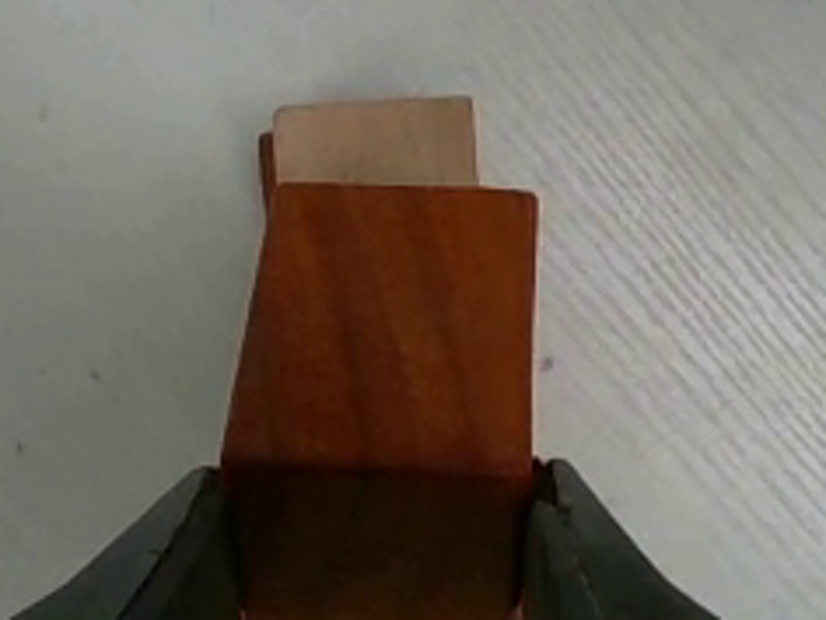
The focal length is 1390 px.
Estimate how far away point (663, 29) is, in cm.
23.5
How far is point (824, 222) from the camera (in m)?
0.236
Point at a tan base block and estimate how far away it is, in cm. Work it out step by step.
Location: (376, 138)
Edge pixels: (271, 140), (477, 140)
Size in the image = 477 - 271 = 206 px
Physical size ≈ 3.1 cm
Depth = focal length · physical size / size in the image = 1390 · 3.1 / 206 = 20.9 cm
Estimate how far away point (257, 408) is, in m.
0.141
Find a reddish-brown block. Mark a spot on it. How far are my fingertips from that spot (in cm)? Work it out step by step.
Where the fingertips would meet: pixel (385, 487), depth ≈ 14.9 cm
Reddish-brown block: pixel (386, 380), depth ≈ 14.3 cm
Ahead = object depth - fingertip depth = 14.3 - 14.9 = -0.6 cm
Right of the fingertips ≈ 0.0 cm
Down from the fingertips ≈ -1.2 cm
Distance = √(ahead² + right² + down²) = √((-0.6)² + 0.0² + (-1.2)²) = 1.3 cm
